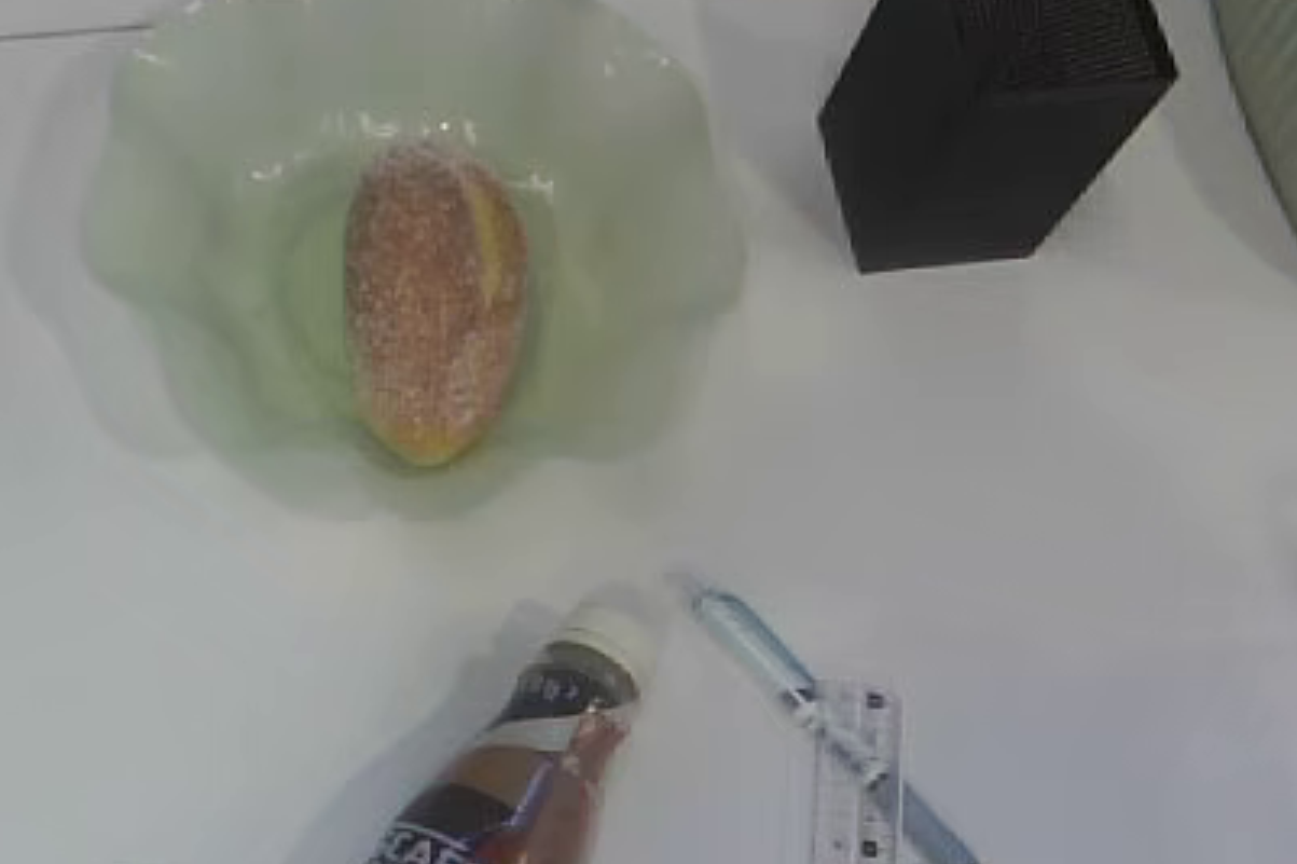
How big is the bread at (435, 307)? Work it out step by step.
Real size ≈ 10.6 cm
Edge pixels: (435, 147), (435, 464)
Size in the image = 464 - 147 = 317 px
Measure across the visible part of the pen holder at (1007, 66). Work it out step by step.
Real size ≈ 12.6 cm
Edge pixels: (830, 99), (1174, 66)
Size in the image = √((1174 - 830)² + (99 - 66)²) = 346 px
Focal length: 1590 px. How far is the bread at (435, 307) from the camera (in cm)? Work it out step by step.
Depth = focal length × real size / size in the image = 1590 × 10.6 / 317 = 53.2 cm
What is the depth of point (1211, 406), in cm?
60.2
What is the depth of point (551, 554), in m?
0.546
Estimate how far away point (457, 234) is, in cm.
51.3
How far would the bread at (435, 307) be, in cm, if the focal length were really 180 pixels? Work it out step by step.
Depth = focal length × real size / size in the image = 180 × 10.6 / 317 = 6.0 cm
